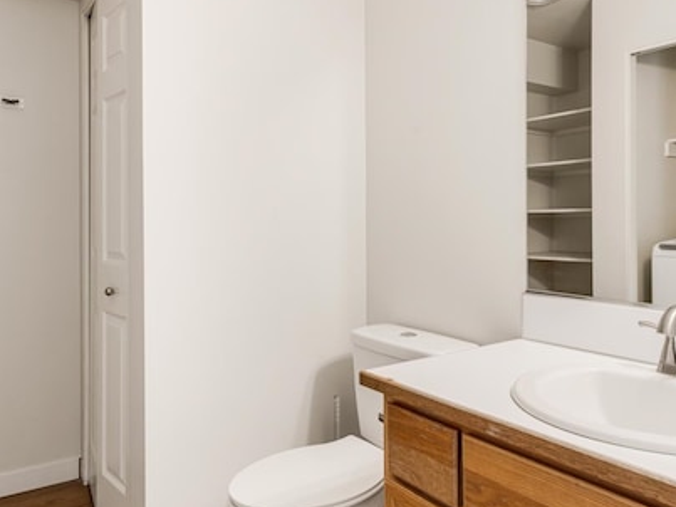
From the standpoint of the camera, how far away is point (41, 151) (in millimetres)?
2569

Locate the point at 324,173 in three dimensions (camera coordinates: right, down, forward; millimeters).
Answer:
(-50, -306, 2171)

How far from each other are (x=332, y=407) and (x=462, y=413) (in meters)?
1.21

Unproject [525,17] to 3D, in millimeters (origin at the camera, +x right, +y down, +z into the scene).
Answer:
(546, -684, 1616)

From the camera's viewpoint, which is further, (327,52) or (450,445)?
(327,52)

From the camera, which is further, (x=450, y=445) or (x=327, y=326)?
(x=327, y=326)

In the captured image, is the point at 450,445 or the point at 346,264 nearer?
the point at 450,445

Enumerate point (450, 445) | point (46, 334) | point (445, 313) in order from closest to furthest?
1. point (450, 445)
2. point (445, 313)
3. point (46, 334)

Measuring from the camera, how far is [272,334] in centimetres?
207

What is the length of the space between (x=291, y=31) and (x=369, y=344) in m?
1.15

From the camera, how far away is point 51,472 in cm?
265

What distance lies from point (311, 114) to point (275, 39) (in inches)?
11.7

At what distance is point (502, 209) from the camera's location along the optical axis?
172 centimetres

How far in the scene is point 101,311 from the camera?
2247 mm

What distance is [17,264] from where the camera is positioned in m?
2.55

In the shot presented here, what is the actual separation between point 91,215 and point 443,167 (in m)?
1.49

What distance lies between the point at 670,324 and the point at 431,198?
0.96 meters

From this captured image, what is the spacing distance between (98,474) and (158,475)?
0.63 metres

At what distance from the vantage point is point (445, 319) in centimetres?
194

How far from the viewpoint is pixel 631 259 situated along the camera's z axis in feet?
4.61

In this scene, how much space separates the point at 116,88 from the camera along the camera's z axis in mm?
2021

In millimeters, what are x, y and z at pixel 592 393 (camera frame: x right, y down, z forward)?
(552, 300, 1258)

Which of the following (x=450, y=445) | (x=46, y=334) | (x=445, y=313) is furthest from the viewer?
(x=46, y=334)
